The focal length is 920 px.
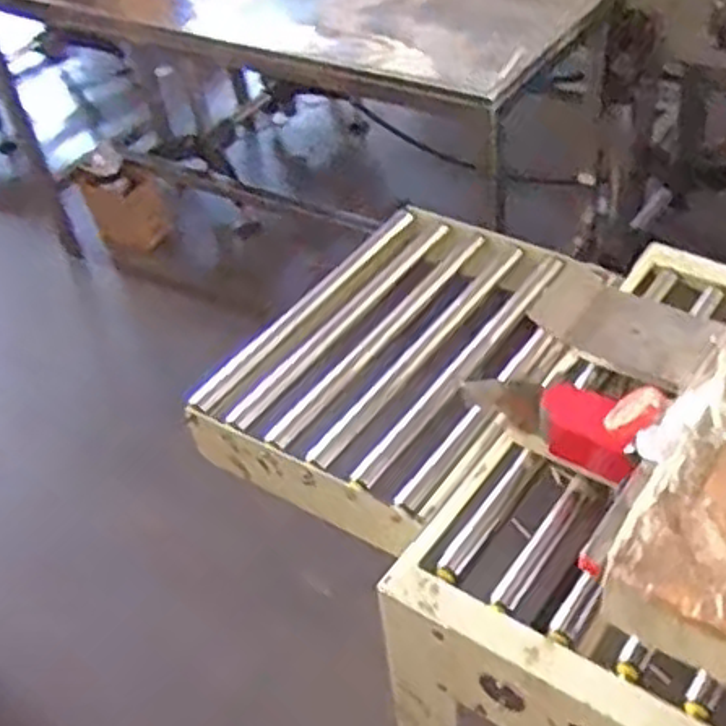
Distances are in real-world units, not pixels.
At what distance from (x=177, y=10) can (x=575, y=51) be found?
3.165 feet

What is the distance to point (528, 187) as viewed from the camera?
6.236ft

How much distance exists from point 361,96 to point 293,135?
0.781ft

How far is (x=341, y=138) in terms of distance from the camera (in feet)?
8.801

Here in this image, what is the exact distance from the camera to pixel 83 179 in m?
2.389

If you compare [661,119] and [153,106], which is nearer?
[661,119]

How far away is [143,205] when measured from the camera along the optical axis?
2.480 metres

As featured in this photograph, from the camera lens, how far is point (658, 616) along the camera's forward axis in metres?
0.721

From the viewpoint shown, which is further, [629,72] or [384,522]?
[629,72]

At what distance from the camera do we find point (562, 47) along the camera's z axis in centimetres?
167.0

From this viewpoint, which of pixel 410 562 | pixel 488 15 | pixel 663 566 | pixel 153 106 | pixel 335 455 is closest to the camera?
pixel 663 566

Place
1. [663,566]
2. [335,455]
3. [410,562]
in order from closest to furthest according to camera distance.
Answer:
1. [663,566]
2. [410,562]
3. [335,455]

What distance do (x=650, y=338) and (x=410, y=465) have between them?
328mm

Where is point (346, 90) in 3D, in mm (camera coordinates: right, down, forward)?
(-42, -752, 2548)

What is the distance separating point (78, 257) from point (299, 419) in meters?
1.487

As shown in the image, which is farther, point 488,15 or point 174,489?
point 488,15

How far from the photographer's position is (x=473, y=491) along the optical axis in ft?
3.618

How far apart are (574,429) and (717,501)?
0.338 meters

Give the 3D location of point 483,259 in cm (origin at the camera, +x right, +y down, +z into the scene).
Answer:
(18.5, -15.9, 140.8)

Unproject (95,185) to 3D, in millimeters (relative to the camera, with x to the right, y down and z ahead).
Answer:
(-679, -450, 2377)

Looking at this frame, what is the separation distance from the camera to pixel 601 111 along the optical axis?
1.819m

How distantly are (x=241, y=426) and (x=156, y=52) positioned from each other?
1.858m

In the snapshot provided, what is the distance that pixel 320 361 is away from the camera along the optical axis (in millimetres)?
1299
